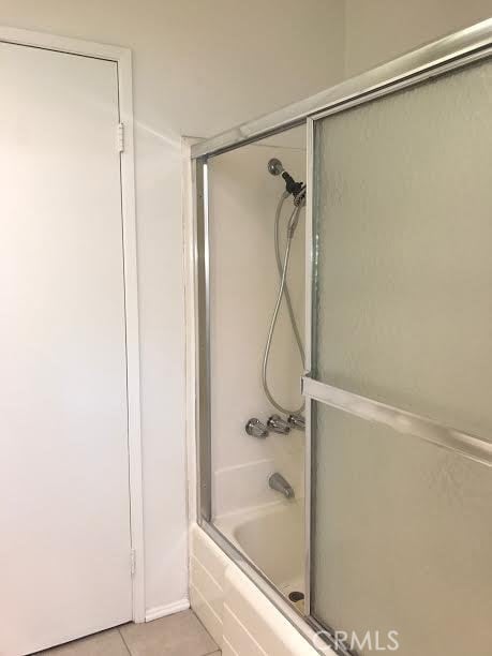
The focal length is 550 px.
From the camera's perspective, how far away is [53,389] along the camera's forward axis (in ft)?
6.32

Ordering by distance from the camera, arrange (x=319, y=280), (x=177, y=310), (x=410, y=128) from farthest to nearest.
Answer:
(x=177, y=310), (x=319, y=280), (x=410, y=128)

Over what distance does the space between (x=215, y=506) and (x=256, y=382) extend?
0.53 m

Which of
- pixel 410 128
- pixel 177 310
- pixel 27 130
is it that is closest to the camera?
pixel 410 128

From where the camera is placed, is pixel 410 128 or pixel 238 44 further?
pixel 238 44

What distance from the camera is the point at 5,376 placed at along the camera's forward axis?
6.08ft

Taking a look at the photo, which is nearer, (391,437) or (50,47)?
(391,437)

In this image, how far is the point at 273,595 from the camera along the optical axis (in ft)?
5.63

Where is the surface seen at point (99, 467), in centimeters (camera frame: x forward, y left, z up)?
(203, 54, -51)

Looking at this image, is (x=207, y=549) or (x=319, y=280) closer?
(x=319, y=280)

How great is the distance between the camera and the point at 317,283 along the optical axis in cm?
153

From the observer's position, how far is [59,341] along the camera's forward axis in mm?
1919

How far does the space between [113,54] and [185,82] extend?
0.91 ft

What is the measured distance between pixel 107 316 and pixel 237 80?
1024 millimetres

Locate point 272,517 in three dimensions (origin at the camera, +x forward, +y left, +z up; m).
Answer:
(2.31, -0.11, -0.79)

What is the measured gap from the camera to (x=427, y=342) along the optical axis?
1238 millimetres

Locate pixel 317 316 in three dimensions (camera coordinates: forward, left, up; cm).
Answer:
(154, -20, 3)

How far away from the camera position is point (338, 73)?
235 cm

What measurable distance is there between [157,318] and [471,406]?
4.10 feet

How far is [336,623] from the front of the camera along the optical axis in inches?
60.2

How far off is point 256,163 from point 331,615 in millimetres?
1624

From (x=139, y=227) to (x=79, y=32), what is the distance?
66cm

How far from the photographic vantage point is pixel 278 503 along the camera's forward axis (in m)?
2.37
